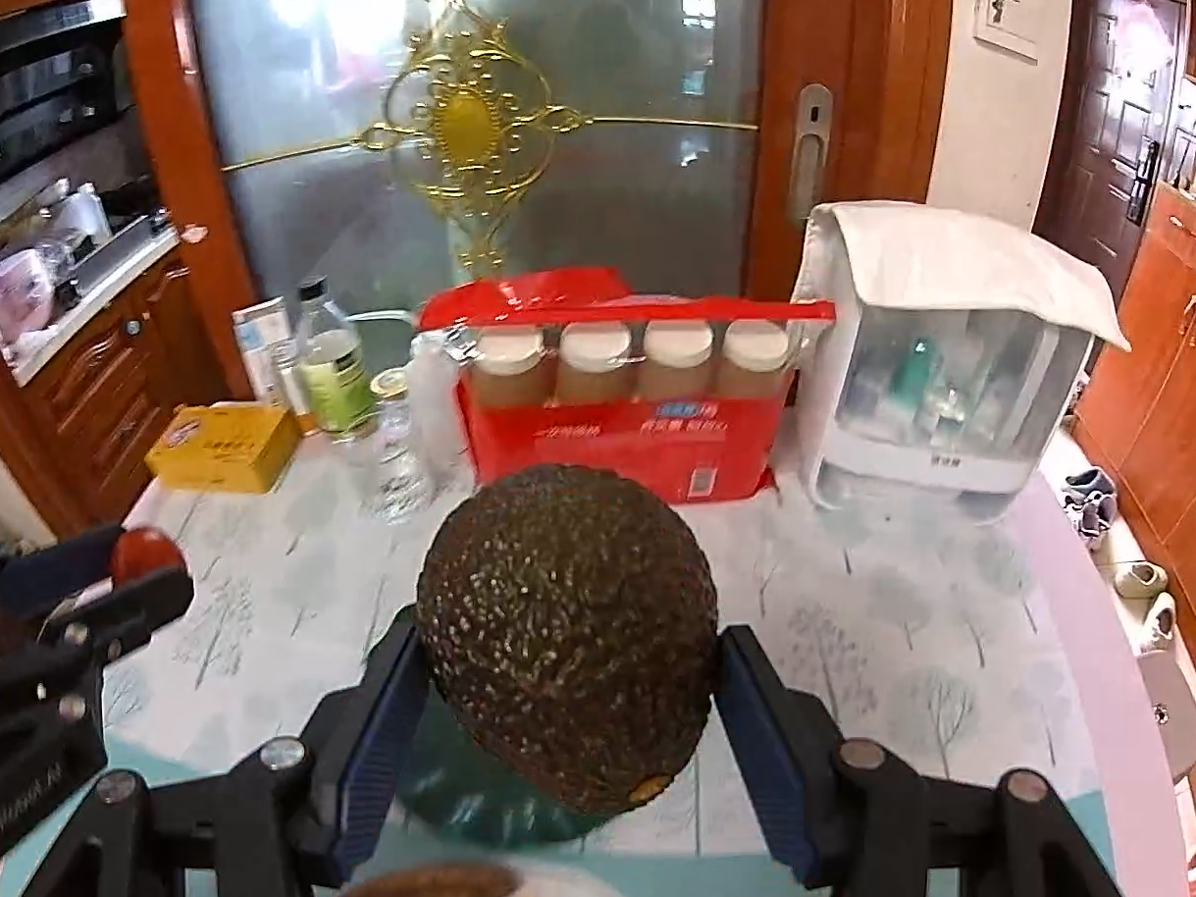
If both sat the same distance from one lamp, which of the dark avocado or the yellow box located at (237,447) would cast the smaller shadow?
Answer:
the dark avocado
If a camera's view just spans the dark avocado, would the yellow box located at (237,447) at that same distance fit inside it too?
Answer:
no
